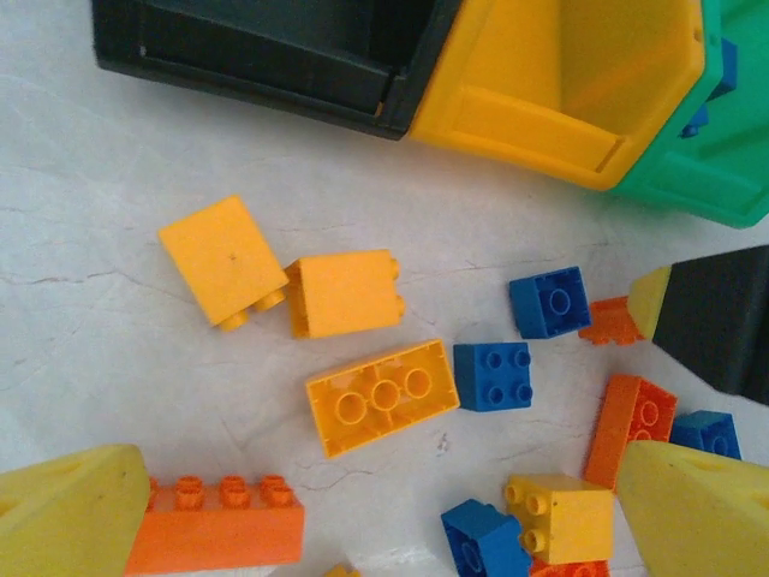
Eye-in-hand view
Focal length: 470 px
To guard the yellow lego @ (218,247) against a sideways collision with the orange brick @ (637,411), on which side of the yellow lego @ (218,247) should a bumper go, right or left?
right
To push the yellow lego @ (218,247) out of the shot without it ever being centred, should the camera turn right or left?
right
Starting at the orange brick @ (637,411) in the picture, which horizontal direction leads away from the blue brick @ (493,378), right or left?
right
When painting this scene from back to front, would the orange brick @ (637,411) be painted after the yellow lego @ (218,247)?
no
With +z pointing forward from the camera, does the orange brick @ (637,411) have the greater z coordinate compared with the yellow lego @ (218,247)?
yes
